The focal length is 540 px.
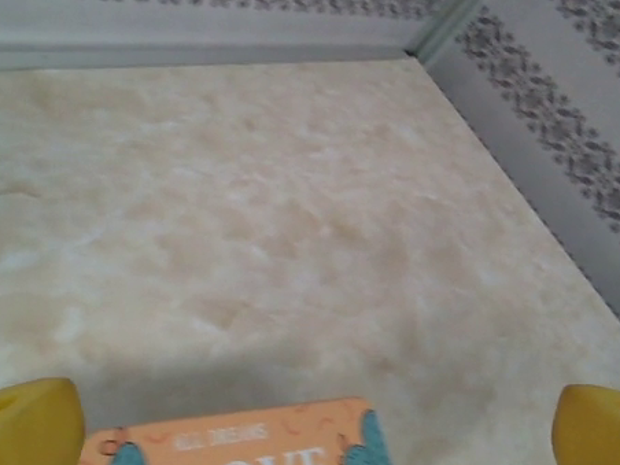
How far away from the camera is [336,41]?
72.1 cm

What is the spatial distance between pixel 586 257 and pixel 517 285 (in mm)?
195

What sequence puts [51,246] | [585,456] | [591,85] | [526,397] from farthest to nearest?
[591,85], [526,397], [51,246], [585,456]

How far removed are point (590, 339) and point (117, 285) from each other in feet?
1.738

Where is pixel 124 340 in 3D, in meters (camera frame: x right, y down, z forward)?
(-0.121, 0.071, 0.355)

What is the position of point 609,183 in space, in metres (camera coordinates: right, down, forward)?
(0.400, -0.066, 0.711)

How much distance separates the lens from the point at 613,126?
27.20 inches

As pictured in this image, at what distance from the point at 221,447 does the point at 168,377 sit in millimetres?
94

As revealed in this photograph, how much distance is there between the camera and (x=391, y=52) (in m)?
0.793

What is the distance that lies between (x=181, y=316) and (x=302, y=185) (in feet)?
0.626

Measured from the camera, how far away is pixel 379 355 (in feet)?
1.493

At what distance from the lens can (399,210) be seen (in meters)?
0.577

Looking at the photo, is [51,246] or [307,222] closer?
[51,246]

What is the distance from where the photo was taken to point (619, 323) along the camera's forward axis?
0.675m

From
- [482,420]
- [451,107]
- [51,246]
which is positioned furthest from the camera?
[451,107]

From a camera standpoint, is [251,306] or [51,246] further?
[251,306]

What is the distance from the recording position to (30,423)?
0.080 metres

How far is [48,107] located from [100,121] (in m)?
0.040

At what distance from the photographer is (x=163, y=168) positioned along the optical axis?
44.8 cm

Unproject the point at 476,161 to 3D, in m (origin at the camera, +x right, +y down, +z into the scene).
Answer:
(0.224, -0.096, 0.722)

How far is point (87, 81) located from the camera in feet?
1.498

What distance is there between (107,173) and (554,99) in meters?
0.605

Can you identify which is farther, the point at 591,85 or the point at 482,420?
the point at 591,85
